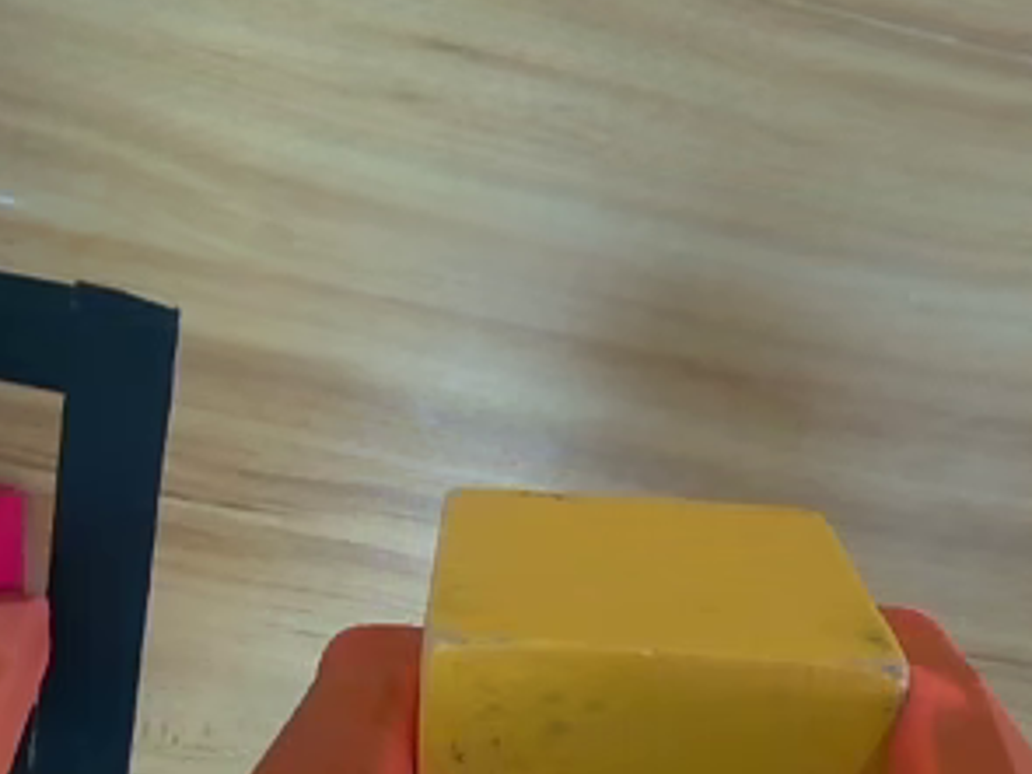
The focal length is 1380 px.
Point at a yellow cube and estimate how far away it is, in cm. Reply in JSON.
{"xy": [662, 691], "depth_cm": 12.2}
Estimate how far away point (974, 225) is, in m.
0.23
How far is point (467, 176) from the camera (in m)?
0.23
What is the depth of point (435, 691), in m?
0.12
